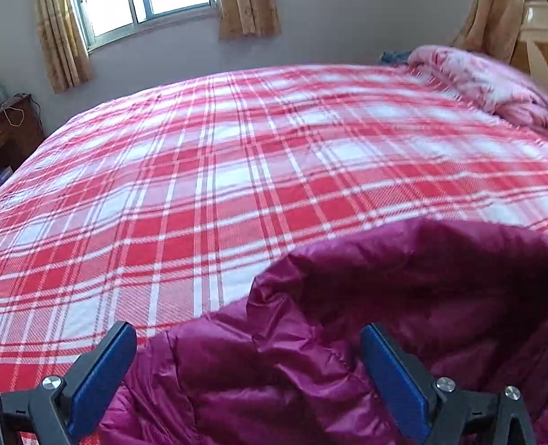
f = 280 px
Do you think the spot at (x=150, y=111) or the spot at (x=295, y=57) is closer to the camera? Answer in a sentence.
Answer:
For the spot at (x=150, y=111) versus the spot at (x=295, y=57), closer to the camera is the spot at (x=150, y=111).
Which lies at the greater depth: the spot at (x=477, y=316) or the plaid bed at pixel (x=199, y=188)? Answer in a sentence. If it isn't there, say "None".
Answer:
Seen from the camera, of the spot at (x=477, y=316) and the plaid bed at pixel (x=199, y=188) the further one is the plaid bed at pixel (x=199, y=188).
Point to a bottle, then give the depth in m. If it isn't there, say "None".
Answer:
None
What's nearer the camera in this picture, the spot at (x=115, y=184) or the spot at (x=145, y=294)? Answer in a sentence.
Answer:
In the depth comparison of the spot at (x=115, y=184) and the spot at (x=145, y=294), the closer one is the spot at (x=145, y=294).
